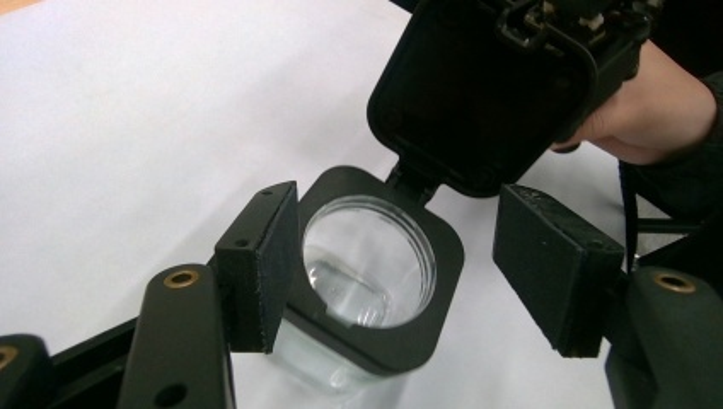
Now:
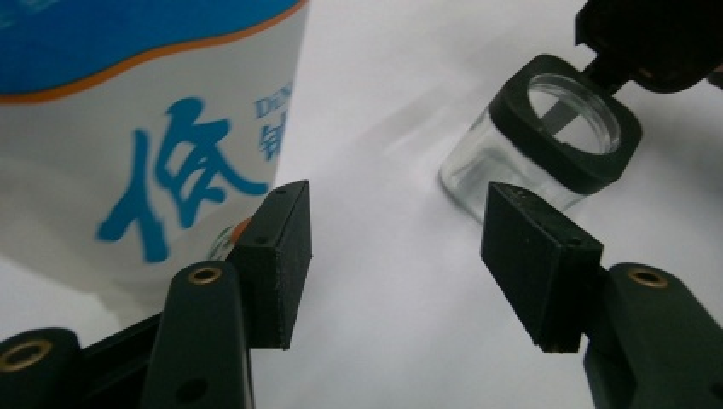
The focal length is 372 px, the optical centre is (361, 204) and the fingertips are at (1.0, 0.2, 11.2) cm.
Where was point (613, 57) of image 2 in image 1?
[418, 156]
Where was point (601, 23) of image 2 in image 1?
[394, 120]
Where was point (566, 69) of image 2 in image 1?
[368, 182]
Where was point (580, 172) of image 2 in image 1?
[377, 363]
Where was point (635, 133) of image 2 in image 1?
[454, 261]
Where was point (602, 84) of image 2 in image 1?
[414, 187]
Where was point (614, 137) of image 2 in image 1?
[429, 272]
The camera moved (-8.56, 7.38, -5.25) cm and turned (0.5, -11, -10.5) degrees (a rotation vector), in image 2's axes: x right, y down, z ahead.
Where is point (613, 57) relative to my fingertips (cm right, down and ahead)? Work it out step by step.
Same point in image 1: (418, 156)
Lens distortion: small
Without the rotation = (418, 156) rotated by (-0.5, 11, 10.5) degrees = (502, 175)
Disparity in y = 175 − 57 = 118 px
Pixels from centre = 175 − 204 = -29 px
Depth = (focal length × move down − pixels from centre × move ahead) ÷ disparity = (372 × 7.38 − (-29) × (-5.25)) ÷ 118 = (2745.36 − 152.25) ÷ 118 = 2593.11 ÷ 118 = 22.0 cm
Right of the camera ≈ 15.1 cm
Down from the camera ≈ -8.9 cm
Offset = (right, down, depth) − fingertips = (15.1, -8.9, 22.0) − (1.0, 0.2, 11.2) = (14.1, -9.1, 10.8) cm
Is that point where the fingertips would close? no
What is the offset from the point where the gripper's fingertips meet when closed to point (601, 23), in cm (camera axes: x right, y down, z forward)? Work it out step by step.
Same point in image 1: (394, 120)
Lens distortion: small
Without the rotation = (394, 120) rotated by (-0.5, 11, 10.5) degrees = (483, 134)
Disparity in x = 483 − 601 = -118 px
Pixels from centre = 483 − 361 = 122 px
Depth = (focal length × move right − pixels from centre × move ahead) ÷ disparity = (372 × (-8.56) − 122 × (-5.25)) ÷ (-118) = (-3184.32 − (-640.5)) ÷ (-118) = -2543.82 ÷ (-118) = 21.6 cm
Right of the camera ≈ 14.1 cm
Down from the camera ≈ -10.7 cm
Offset = (right, down, depth) − fingertips = (14.1, -10.7, 21.6) − (1.0, 0.2, 11.2) = (13.1, -10.9, 10.4) cm
Is that point where the fingertips would close? no
